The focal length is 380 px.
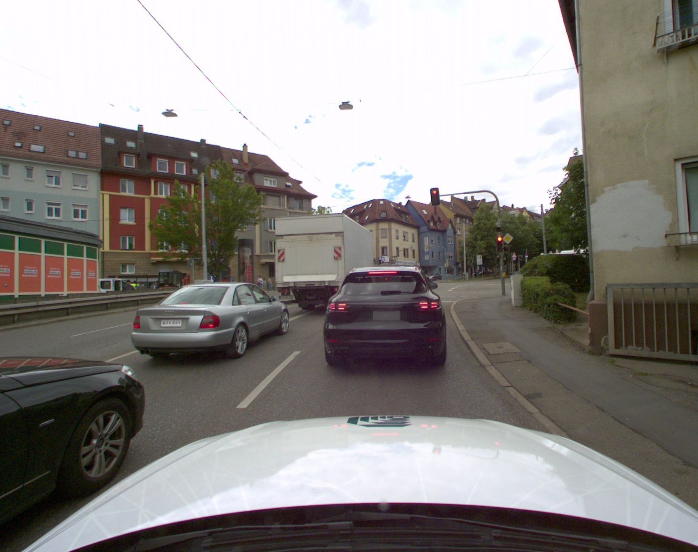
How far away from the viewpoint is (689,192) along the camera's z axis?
5425mm

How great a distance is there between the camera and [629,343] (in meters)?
5.68

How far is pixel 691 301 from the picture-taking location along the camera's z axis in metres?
5.20

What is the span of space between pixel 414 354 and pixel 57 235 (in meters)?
17.6

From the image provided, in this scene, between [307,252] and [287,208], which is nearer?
[307,252]

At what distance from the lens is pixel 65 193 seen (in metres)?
43.0

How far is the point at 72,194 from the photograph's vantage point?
43386mm

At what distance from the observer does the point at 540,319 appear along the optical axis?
30.3 feet

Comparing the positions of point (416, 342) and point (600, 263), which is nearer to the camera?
point (416, 342)

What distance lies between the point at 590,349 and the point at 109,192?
5116cm

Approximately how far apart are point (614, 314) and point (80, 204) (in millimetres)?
51197

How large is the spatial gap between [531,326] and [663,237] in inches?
137

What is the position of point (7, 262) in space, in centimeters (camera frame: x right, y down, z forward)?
(-1250, -50, 1494)

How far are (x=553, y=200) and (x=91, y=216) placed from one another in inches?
1843

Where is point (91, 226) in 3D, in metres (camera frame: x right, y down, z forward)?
(-28.21, -5.35, 44.16)

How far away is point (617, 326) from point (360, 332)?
4.10m

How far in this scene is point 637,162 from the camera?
5715mm

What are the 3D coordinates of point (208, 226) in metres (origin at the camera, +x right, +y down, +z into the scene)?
(-11.29, -4.02, 31.87)

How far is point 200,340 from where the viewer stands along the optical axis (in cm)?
638

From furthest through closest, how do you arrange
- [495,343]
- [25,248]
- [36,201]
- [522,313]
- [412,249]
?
[412,249]
[36,201]
[25,248]
[522,313]
[495,343]

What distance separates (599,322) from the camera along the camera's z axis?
5932mm

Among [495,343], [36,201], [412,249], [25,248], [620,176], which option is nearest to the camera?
[620,176]

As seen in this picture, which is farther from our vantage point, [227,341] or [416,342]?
[227,341]
